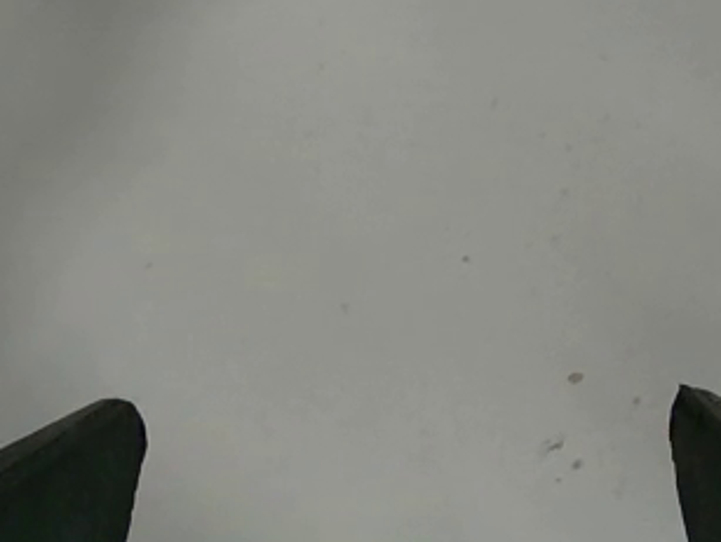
Determine whether the surface at column 574, row 228 is located at a distance greater than 20 cm from the camera. Answer: yes
Which one is more distant from the lens: the surface at column 285, row 160 or the surface at column 332, row 519? Answer: It would be the surface at column 285, row 160.
What's the distance from my viewpoint to the surface at column 470, row 289? Use cm. Answer: Somewhere near 37.4 cm.
How far is the surface at column 463, row 104 from me, looking through this camera? Use cm. Answer: Somewhere near 41.1 cm.
What distance is the surface at column 717, row 517 from the camera at? Use cm. Answer: I'd say 12.1 cm.
The surface at column 109, row 200 is how far from the camera? Use cm. Answer: 48.6 cm from the camera.
If you stretched a string from the surface at column 332, row 519 straight to the surface at column 717, row 517, how long would it be? Use cm. Answer: Roughly 25.7 cm.
